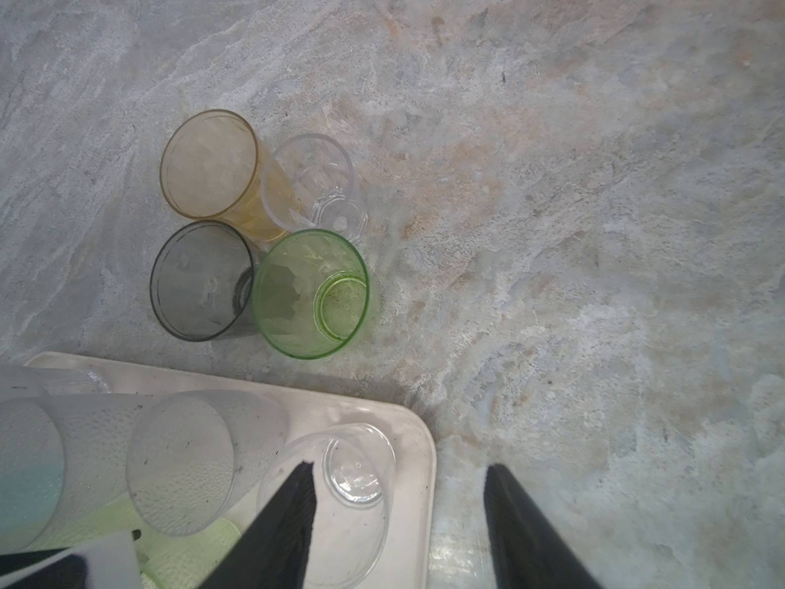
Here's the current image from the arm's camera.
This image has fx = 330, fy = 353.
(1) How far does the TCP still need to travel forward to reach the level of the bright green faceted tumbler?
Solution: That'd be 7.3 inches.
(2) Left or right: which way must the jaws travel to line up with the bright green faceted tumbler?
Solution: From what I can see, left.
